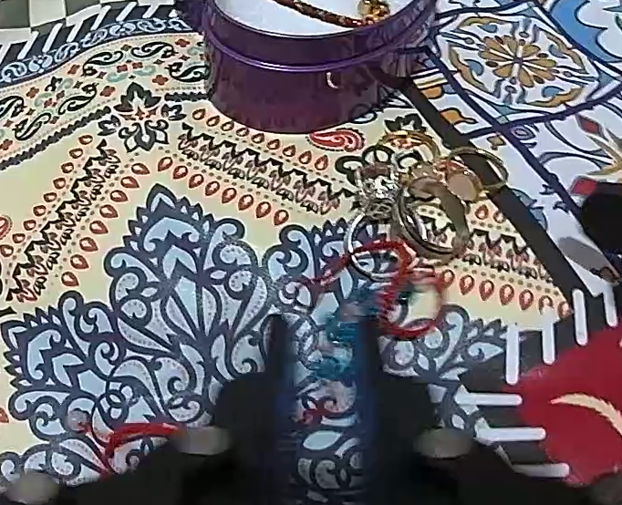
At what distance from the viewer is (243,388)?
102mm

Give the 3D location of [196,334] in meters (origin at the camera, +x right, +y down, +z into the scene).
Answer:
(-0.026, 0.019, 0.125)

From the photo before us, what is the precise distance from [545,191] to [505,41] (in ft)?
0.281

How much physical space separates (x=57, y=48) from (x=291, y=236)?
4.69 inches

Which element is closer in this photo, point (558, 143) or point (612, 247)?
point (612, 247)

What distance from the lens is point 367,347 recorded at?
11.6cm

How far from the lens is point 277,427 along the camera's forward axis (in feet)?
0.304

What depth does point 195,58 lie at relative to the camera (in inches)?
7.05

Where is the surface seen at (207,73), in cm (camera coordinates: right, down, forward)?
(-3.3, -5.5, 16.6)

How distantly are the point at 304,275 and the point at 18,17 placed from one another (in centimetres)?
15.5

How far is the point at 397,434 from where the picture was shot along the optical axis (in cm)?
8.9

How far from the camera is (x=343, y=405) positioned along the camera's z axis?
11.7 cm

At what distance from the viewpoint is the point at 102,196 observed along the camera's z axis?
0.475 feet

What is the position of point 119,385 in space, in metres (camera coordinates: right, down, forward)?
(-0.044, 0.031, 0.122)

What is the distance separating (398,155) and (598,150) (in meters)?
0.067

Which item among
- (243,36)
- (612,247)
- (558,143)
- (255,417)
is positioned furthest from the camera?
(558,143)

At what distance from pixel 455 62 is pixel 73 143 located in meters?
0.136

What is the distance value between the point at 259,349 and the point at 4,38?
6.15 inches

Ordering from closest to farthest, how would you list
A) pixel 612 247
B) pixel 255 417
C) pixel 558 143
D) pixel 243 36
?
pixel 255 417 < pixel 612 247 < pixel 243 36 < pixel 558 143

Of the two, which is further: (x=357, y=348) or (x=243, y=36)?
(x=243, y=36)

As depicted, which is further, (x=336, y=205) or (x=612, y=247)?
(x=336, y=205)

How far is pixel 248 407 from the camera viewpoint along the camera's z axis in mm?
98

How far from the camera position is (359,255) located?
0.461ft
